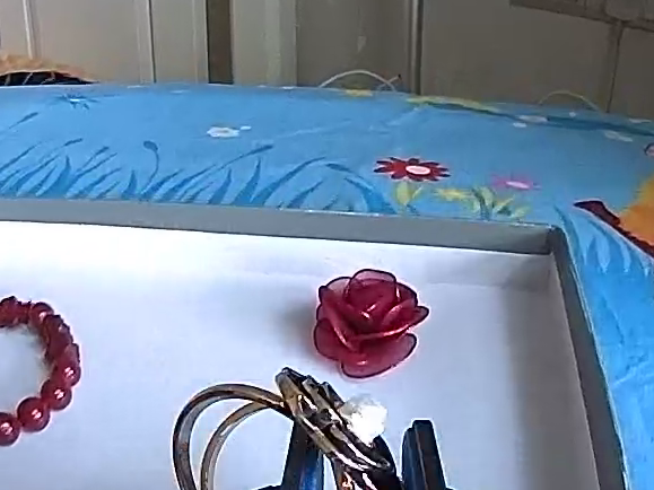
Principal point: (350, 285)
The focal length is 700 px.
Q: With the camera at the origin and axes x right, y down, z forward, what are the coordinates of the red fabric rose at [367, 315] in metres?
A: (0.004, 0.015, 0.248)
